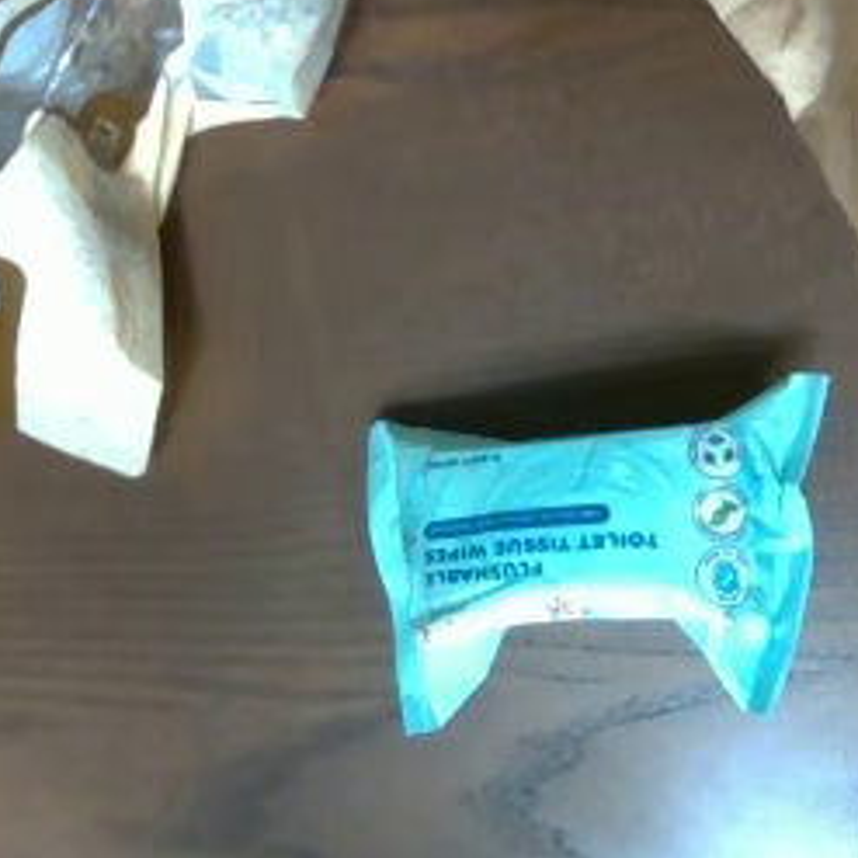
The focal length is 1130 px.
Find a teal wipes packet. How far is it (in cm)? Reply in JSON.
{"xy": [633, 526], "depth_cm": 27.6}
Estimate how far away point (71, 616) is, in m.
0.373
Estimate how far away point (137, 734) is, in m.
0.367
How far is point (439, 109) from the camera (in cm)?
33.4
